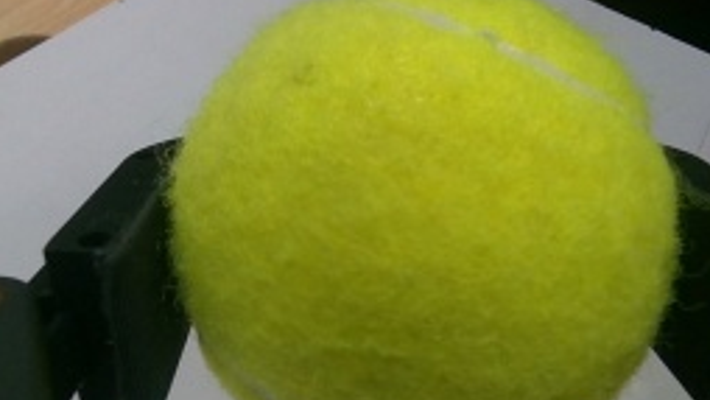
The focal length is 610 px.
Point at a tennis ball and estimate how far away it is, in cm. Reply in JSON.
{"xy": [420, 183], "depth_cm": 6.5}
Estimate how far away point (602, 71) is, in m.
0.076
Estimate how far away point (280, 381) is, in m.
0.075
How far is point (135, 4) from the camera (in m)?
0.325
